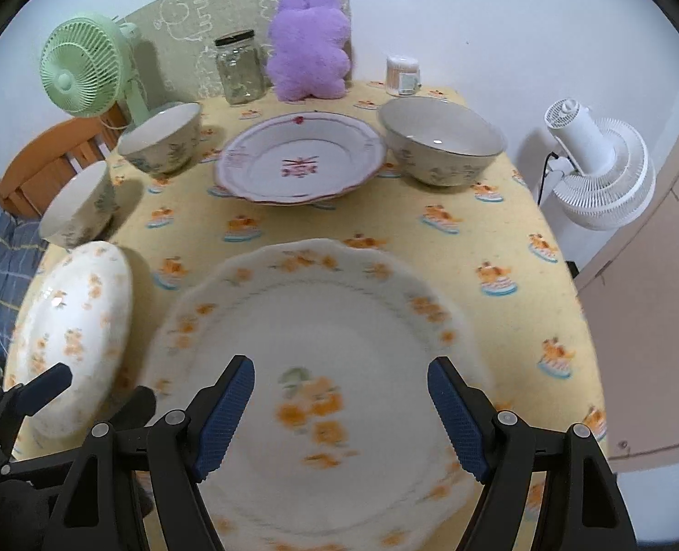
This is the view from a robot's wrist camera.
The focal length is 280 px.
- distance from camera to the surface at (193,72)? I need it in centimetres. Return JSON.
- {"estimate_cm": 42.2}
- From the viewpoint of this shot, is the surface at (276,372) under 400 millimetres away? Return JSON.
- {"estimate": true}
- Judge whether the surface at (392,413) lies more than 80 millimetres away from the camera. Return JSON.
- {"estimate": true}
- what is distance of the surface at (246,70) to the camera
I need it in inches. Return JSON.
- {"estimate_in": 14.6}
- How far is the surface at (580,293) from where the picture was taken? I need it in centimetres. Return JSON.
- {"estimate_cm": 92.2}
